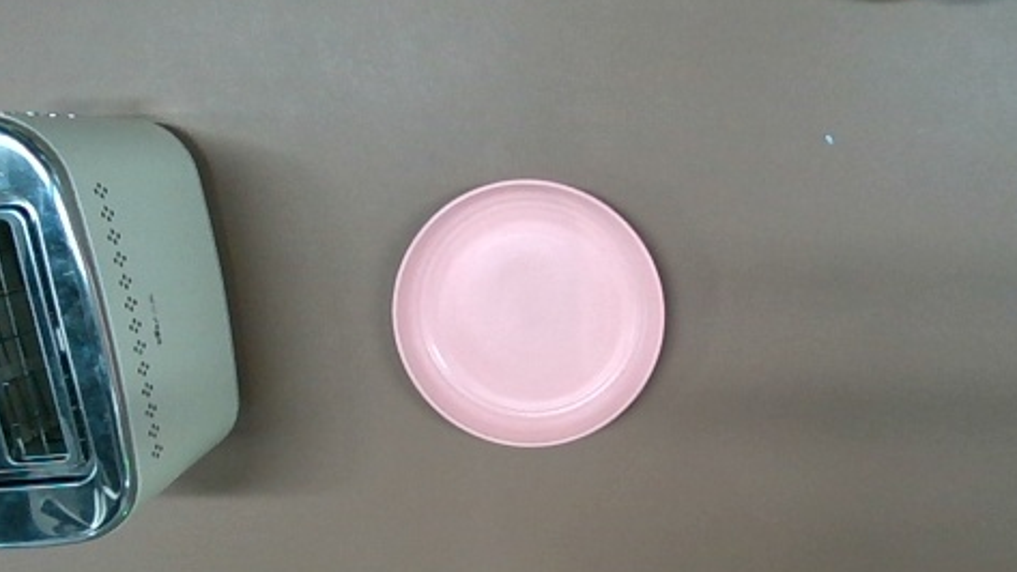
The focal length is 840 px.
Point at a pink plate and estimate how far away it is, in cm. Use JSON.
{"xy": [527, 306], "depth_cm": 62.7}
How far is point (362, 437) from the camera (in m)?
0.659
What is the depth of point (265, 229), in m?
0.620
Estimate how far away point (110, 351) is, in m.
0.470
